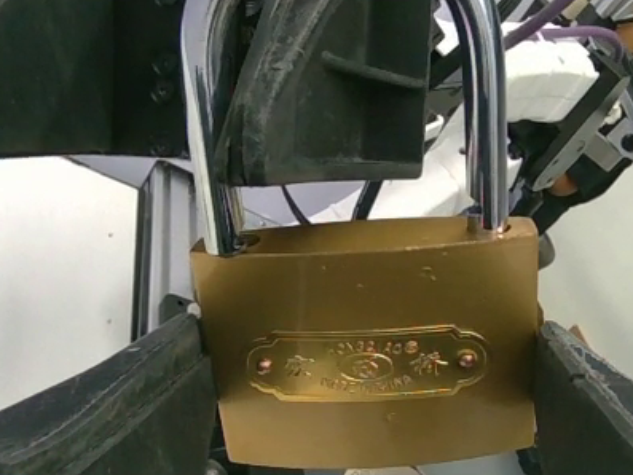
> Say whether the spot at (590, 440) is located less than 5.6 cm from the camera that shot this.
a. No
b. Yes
a
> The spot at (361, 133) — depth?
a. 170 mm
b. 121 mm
a
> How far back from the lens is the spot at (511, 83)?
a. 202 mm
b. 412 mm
b
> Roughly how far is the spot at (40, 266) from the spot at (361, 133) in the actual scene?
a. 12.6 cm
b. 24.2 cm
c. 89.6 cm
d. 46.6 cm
d
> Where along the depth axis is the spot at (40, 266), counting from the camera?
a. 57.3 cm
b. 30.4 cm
a
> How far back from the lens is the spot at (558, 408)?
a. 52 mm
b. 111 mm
b
